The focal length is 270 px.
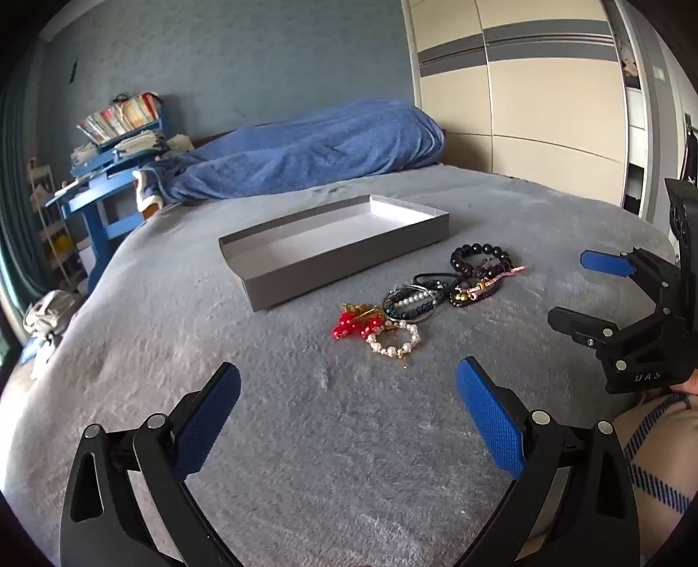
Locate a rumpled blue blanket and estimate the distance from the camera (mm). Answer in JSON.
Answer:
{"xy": [314, 148], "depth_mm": 1013}

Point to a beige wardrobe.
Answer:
[545, 87]

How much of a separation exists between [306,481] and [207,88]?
2.042m

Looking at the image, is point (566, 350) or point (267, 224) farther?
point (267, 224)

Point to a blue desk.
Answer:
(103,193)

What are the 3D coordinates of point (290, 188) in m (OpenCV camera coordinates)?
(-0.232, -0.398, 0.998)

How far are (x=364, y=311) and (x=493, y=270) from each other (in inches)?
5.70

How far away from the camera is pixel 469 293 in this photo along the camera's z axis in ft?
0.753

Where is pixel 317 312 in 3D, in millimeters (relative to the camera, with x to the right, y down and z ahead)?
(-29, 22, 245)

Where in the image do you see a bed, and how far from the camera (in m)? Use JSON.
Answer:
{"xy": [349, 436], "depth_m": 0.134}

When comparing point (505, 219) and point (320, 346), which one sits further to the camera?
point (505, 219)

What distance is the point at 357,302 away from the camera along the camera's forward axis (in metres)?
0.252

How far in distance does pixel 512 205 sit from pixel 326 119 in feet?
3.421

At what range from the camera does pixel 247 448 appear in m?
0.129

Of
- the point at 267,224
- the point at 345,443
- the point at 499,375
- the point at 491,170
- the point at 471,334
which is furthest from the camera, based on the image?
the point at 491,170

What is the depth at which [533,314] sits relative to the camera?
7.91 inches

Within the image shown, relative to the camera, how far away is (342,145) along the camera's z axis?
1.059 meters

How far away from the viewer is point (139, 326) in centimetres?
24.5

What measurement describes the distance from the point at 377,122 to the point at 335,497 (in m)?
1.278

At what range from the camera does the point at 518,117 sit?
41.49 inches

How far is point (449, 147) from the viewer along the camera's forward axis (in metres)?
1.699
